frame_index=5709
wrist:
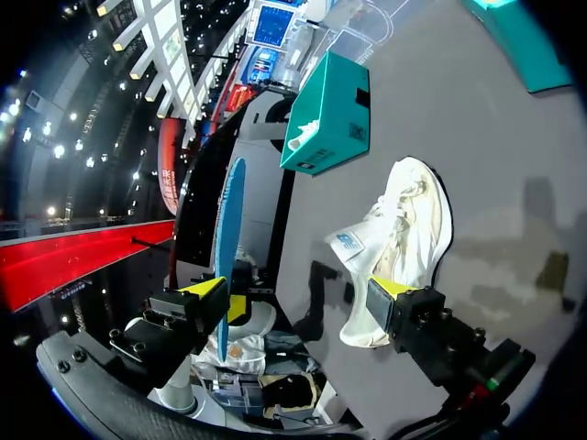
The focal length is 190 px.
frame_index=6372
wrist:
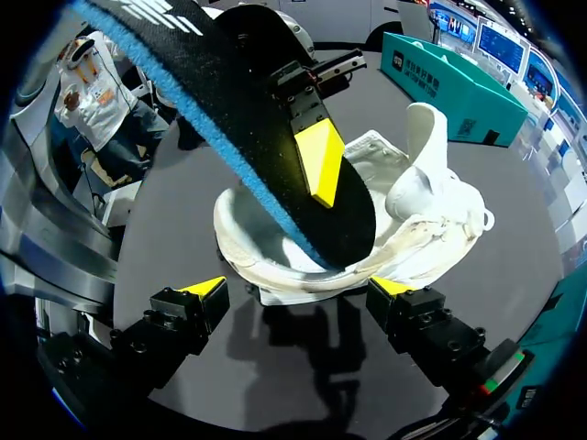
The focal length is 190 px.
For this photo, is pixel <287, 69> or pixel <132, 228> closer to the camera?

Pixel <287, 69>.

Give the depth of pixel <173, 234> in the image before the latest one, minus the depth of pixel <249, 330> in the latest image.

2.14 m.

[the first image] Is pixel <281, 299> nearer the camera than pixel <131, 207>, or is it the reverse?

Pixel <281, 299>.

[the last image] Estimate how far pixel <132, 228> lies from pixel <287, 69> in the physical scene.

0.34 m.

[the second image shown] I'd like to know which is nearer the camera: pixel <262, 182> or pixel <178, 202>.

Pixel <262, 182>.

